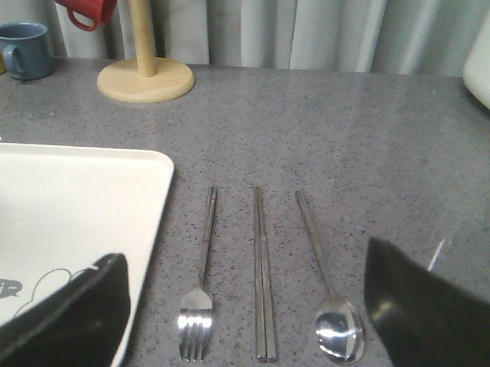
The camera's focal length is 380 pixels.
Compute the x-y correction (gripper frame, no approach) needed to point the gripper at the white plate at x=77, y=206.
Left 6.6 inches and down 3.6 inches
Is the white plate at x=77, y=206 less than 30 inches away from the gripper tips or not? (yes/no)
Yes
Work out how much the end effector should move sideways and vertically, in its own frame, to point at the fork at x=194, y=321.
Left 1.6 inches and down 5.2 inches
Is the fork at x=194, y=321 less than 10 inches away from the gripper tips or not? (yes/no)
Yes
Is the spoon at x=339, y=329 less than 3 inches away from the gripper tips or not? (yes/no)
No
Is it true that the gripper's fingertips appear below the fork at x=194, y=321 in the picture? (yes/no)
No
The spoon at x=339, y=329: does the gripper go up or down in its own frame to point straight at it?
Down
